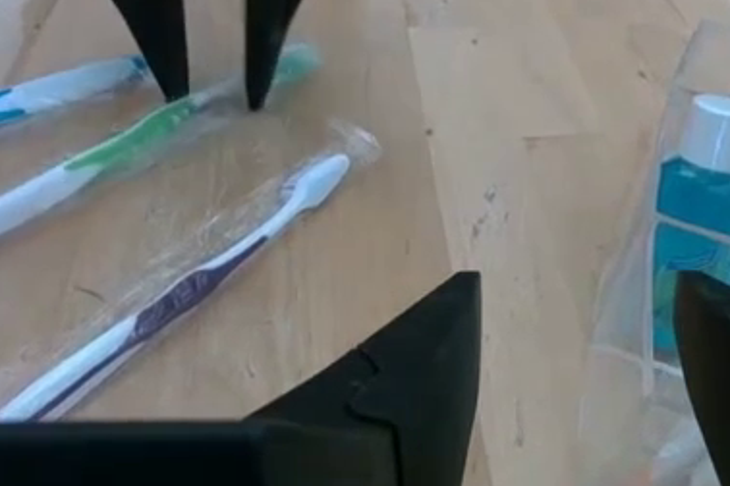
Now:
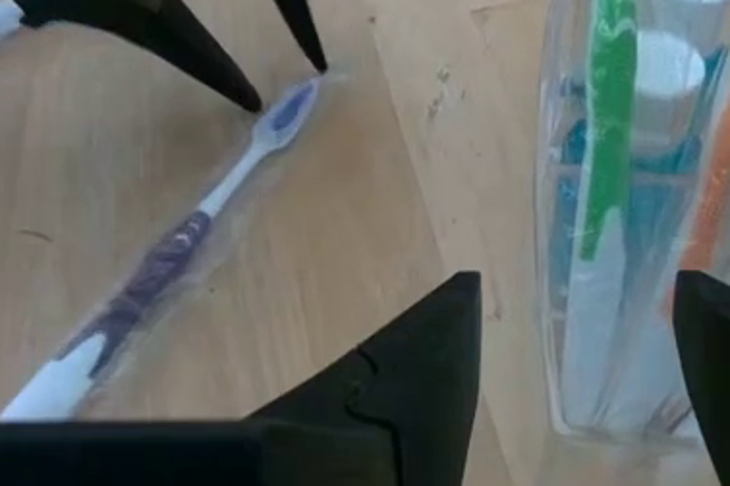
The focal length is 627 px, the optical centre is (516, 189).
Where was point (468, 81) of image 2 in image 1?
[512, 205]
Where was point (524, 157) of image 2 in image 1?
[558, 287]
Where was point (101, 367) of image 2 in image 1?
hidden
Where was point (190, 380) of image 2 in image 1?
hidden
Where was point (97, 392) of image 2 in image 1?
hidden
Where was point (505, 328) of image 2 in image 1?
[524, 458]
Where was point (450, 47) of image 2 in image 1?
[500, 169]
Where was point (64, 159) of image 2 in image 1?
[128, 220]
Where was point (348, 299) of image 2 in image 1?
hidden
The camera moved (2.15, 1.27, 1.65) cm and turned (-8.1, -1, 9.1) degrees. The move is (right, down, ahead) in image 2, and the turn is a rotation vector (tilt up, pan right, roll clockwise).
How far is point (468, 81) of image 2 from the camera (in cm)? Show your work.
Same point in image 1: (512, 205)
Lens distortion: small
Without the rotation = (512, 205) rotated by (8.1, 1, -9.1) degrees = (518, 116)
Shift in x = 518 - 468 = 50 px
Pixels from centre = 518 - 516 = 2 px
Depth = (focal length * move right - pixels from centre * move ahead) / shift = (627 * 2.15 - 2 * 1.65) / 50 = (1348.05 - 3.3) / 50 = 1344.75 / 50 = 26.9 cm
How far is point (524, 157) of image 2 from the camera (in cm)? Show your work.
Same point in image 1: (558, 287)
Lens distortion: small
Without the rotation = (558, 287) rotated by (8.1, 1, -9.1) degrees = (576, 189)
Shift in x = 576 - 524 = 52 px
Pixels from centre = 576 - 516 = 60 px
Depth = (focal length * move right - pixels from centre * move ahead) / shift = (627 * 2.15 - 60 * 1.65) / 52 = (1348.05 - 99) / 52 = 1249.05 / 52 = 24.0 cm
